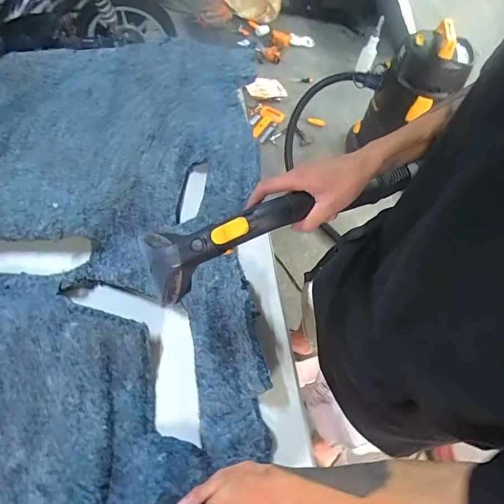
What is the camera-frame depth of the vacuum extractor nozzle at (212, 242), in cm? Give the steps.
Edges: (145, 258), (315, 201)
Actual size across the line of sight ≈ 22.7 cm
Size in pixels = √((315 − 145)² + (258 − 201)²) = 179 px
Focal length ≈ 380 px
Depth = focal length × actual size ÷ size in pixels = 380 × 22.7 ÷ 179 = 48.2 cm
